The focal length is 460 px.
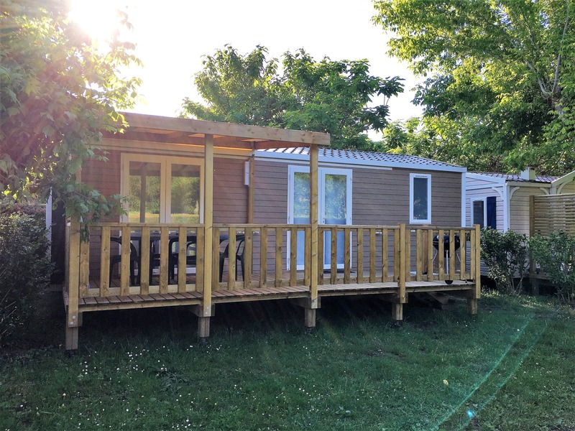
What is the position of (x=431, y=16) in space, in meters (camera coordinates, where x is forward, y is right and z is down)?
(11.58, 3.62, -4.99)

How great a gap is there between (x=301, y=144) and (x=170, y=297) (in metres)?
2.44

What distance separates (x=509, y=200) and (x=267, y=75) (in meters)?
12.1

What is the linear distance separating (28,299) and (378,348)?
13.3 ft

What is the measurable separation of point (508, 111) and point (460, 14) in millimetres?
2711

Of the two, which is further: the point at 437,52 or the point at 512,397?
the point at 437,52

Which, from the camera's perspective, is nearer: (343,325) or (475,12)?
(343,325)

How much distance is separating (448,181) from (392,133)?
10.00m

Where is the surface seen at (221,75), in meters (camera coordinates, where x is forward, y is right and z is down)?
(20.28, -2.89, -6.15)

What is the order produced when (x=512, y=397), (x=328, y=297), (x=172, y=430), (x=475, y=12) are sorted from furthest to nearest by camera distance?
(x=475, y=12)
(x=328, y=297)
(x=512, y=397)
(x=172, y=430)

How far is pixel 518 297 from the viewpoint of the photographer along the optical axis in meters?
8.81

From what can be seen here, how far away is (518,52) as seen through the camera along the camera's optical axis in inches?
424

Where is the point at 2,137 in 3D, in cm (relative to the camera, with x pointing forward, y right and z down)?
(340, -210, -57)

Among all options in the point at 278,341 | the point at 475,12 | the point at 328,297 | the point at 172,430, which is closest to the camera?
the point at 172,430

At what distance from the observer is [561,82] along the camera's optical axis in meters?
9.61

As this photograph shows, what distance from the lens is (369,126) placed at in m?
17.6

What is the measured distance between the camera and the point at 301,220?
786 cm

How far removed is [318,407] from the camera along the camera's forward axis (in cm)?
397

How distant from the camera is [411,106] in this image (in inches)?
607

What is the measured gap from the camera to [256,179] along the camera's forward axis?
7.57 m

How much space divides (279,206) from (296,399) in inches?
160

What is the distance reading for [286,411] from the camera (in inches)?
153

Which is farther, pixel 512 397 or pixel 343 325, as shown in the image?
pixel 343 325
